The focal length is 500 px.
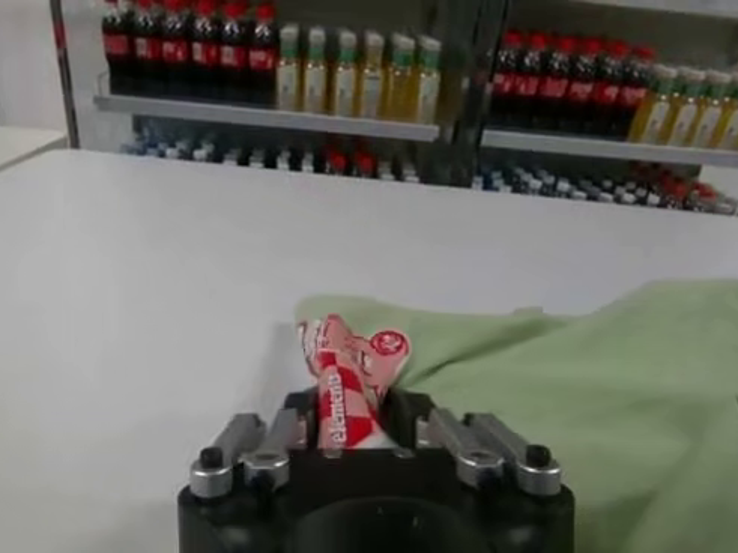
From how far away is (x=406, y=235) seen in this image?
42.4 cm

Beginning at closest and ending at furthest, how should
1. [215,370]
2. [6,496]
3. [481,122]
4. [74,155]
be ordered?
[6,496] < [215,370] < [74,155] < [481,122]

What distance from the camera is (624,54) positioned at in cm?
129.7

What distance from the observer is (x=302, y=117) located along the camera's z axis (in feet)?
4.094

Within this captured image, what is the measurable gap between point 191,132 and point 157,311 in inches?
52.69

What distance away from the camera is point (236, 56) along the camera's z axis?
3.930ft

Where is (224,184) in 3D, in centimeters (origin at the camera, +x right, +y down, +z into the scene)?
(-14.3, -9.1, 47.9)

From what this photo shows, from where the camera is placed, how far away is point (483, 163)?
5.173 ft

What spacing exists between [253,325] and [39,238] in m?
0.185

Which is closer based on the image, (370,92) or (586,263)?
(586,263)

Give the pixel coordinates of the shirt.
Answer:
(615, 391)

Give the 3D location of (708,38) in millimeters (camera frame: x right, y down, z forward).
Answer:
(1050, -739, 1609)

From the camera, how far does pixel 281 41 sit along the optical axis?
47.45 inches

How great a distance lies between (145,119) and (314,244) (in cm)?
138.7

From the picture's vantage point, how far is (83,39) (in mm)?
1151

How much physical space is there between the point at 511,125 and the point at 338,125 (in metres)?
0.465

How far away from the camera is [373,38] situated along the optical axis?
1.245m

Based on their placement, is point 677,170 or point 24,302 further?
point 677,170
